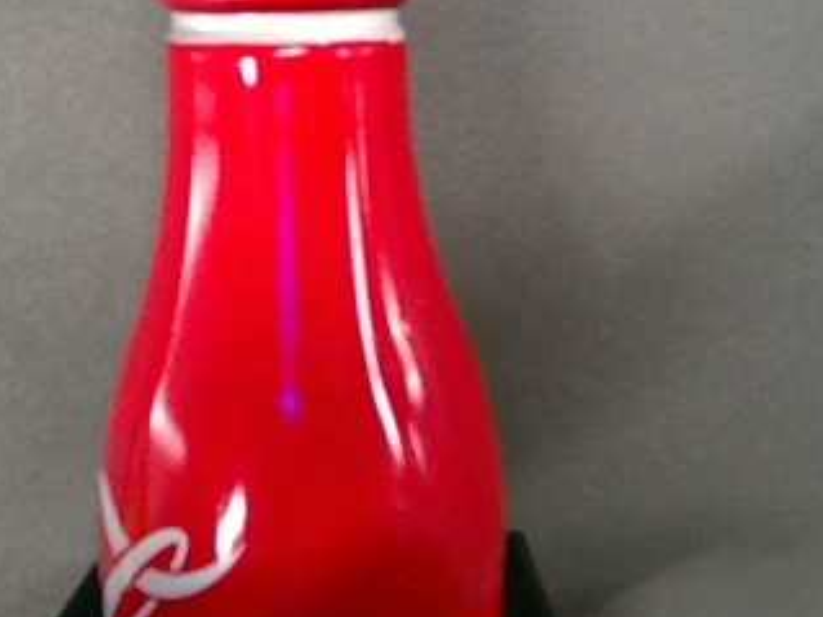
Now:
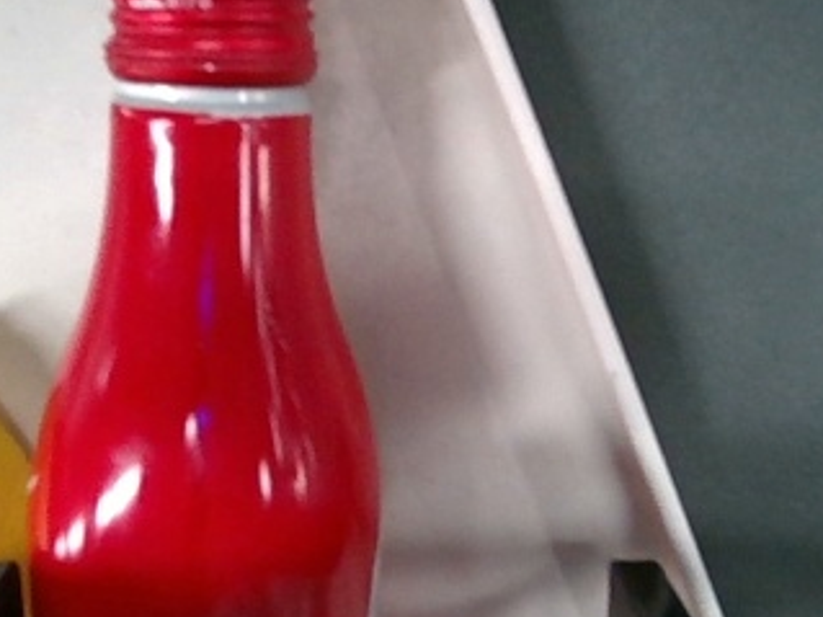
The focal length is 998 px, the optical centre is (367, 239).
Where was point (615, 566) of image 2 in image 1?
on the gripper
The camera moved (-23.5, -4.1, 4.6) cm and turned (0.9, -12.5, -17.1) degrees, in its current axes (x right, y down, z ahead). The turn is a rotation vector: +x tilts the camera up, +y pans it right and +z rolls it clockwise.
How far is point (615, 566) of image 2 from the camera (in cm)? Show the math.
Match in image 1: it moves with the camera, so can't triangulate
Estimated depth ≈ 13.4 cm
